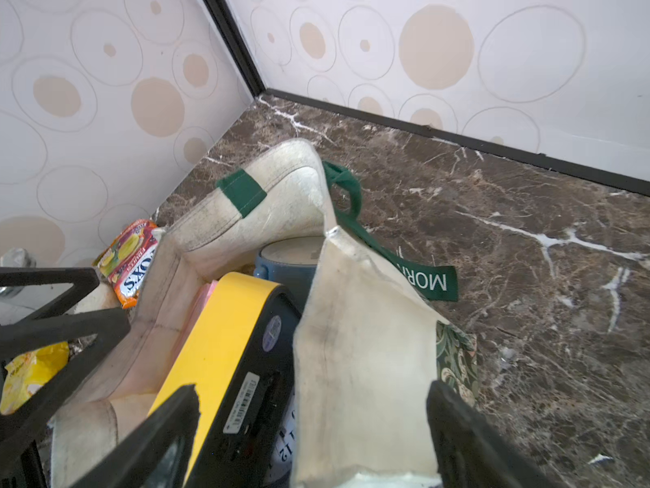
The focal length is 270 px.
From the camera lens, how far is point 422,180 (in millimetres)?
411

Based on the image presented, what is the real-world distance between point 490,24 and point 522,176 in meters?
0.176

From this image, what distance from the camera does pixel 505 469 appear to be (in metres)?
0.062

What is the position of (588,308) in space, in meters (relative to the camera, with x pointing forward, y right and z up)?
(0.291, 0.266, -0.061)

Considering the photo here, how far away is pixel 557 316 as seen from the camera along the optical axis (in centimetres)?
29.4

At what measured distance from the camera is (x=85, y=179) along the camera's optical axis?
0.489m

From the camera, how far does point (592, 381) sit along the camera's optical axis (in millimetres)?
266

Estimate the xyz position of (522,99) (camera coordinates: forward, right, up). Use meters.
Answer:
(0.370, 0.256, 0.177)

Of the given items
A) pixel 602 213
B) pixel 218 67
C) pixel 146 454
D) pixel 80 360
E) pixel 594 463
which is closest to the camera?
pixel 146 454

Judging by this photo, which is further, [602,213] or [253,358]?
[602,213]

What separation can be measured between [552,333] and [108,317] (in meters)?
0.382

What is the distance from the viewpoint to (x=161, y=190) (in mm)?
610

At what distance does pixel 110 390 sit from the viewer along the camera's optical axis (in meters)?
0.168

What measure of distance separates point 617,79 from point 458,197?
0.595 ft

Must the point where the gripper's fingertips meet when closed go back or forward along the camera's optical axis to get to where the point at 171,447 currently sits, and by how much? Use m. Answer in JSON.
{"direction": "back", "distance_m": 0.017}

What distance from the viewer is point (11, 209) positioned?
42.5 centimetres

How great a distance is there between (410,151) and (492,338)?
0.273 metres

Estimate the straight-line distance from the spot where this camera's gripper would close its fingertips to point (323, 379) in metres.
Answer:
0.048

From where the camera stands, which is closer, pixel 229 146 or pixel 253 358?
pixel 253 358

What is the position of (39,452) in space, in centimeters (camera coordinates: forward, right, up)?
(37.7, -41.8, -28.3)

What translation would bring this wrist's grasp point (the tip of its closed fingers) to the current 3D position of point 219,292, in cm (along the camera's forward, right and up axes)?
(7.8, -6.4, 2.1)

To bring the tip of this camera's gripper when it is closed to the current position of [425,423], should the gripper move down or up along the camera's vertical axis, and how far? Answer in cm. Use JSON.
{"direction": "down", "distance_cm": 5.6}

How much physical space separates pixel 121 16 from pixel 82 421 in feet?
1.900

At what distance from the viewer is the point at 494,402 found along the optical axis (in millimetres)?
276

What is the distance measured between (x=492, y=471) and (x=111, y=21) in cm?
67.1

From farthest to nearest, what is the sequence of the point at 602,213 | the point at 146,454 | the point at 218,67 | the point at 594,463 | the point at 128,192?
the point at 218,67 > the point at 128,192 > the point at 602,213 > the point at 594,463 > the point at 146,454

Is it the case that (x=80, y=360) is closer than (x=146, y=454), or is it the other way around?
(x=146, y=454)
